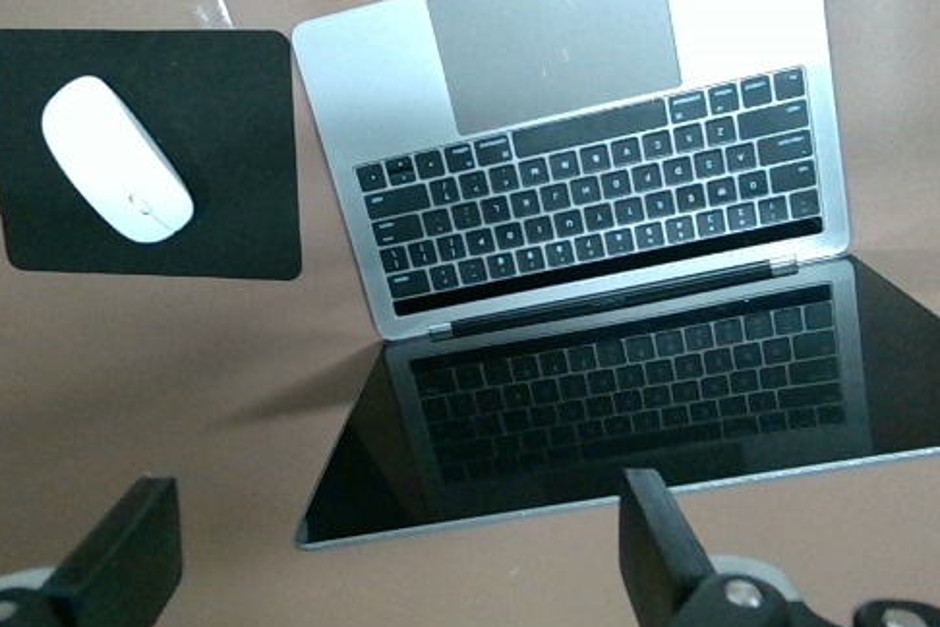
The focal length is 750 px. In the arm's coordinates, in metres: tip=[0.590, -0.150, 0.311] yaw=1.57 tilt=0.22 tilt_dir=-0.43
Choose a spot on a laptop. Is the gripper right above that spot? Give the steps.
Laptop: at (592, 130)
Where the gripper would land: (479, 168)
Error right in the picture ~ 0.067 m
Error up in the picture ~ 0.023 m
Picture right, in the arm's axes = (cos(yaw), sin(yaw)) = (cos(1.57), sin(1.57)) = (0.001, 1.000)
Picture up, in the arm's axes = (-sin(yaw), cos(yaw)) = (-1.000, 0.001)
Move = error right * picture right + error up * picture up = 0.067 * (0.001, 1.000) + 0.023 * (-1.000, 0.001) = (-0.023, 0.067) m
Goal = tip + move = (0.590, -0.150) + (-0.023, 0.067) = (0.567, -0.083) m
Distance to move = sqrt((-0.023)**2 + 0.067**2) = 0.071 m
Lined up (within 0.02 m)? 0.071 >= 0.02, so no
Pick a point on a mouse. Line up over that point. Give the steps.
Mouse: at (103, 149)
Where the gripper would land: (479, 168)
Error right in the picture ~ -0.231 m
Error up in the picture ~ 0.015 m
Picture right, in the arm's axes = (cos(yaw), sin(yaw)) = (cos(1.57), sin(1.57)) = (0.001, 1.000)
Picture up, in the arm's axes = (-sin(yaw), cos(yaw)) = (-1.000, 0.001)
Move = error right * picture right + error up * picture up = -0.231 * (0.001, 1.000) + 0.015 * (-1.000, 0.001) = (-0.015, -0.231) m
Goal = tip + move = (0.590, -0.150) + (-0.015, -0.231) = (0.575, -0.381) m
Distance to move = sqrt((-0.015)**2 + (-0.231)**2) = 0.231 m
Lined up before moving (within 0.02 m)? 0.231 >= 0.02, so no
